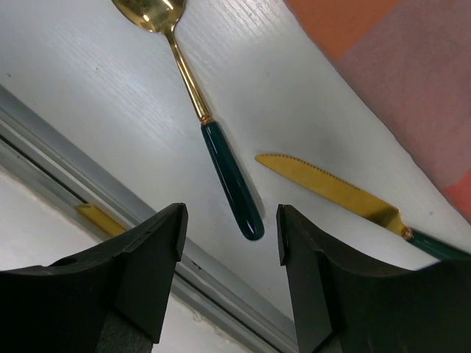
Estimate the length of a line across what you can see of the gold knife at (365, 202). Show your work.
Real size ≈ 1.6 cm
Endpoints: (359, 215), (370, 194)
Size in pixels = √((370 − 359)² + (215 − 194)²) = 24 px
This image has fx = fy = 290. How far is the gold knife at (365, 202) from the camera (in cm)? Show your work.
Distance from the camera = focal length × real size ÷ size in pixels = 290 × 1.6 ÷ 24 = 19.3 cm
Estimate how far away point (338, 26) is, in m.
0.151
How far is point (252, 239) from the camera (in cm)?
19.4
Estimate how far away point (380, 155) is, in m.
0.179
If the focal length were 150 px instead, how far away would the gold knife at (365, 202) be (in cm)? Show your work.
Distance from the camera = focal length × real size ÷ size in pixels = 150 × 1.6 ÷ 24 = 10.0 cm
